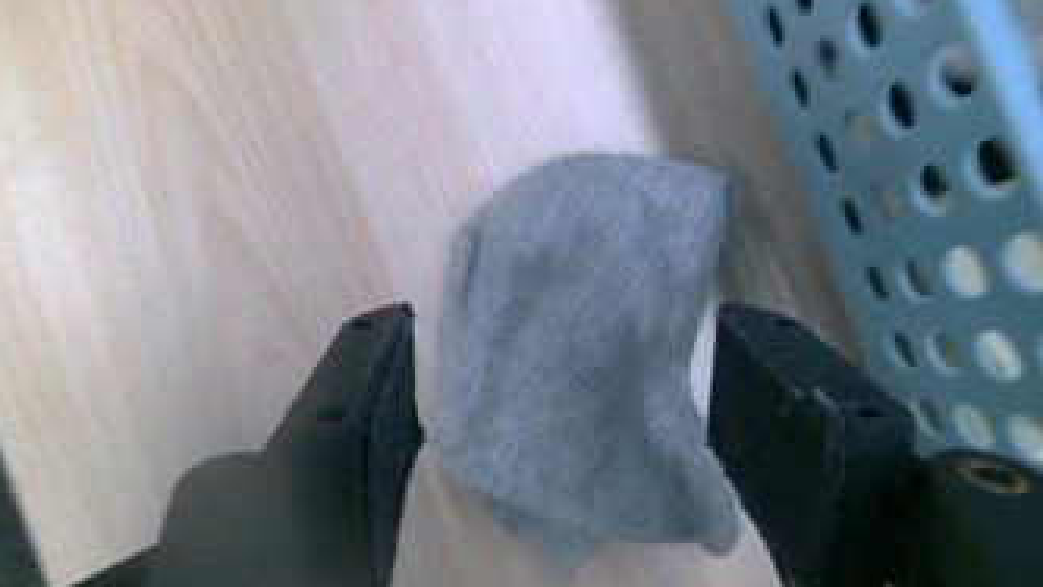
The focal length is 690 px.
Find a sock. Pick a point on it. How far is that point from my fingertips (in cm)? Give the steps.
Where the fingertips would meet: at (558, 356), depth ≈ 11.2 cm
Sock: at (579, 365), depth ≈ 13.7 cm
Ahead = object depth - fingertip depth = 13.7 - 11.2 = 2.5 cm
Right of the fingertips ≈ 0.6 cm
Down from the fingertips ≈ 0.3 cm
Straight-line distance = √(ahead² + right² + down²) = √(2.5² + 0.6² + 0.3²) = 2.6 cm
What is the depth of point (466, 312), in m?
0.146
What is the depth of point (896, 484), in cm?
7.1
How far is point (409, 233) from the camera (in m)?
0.173
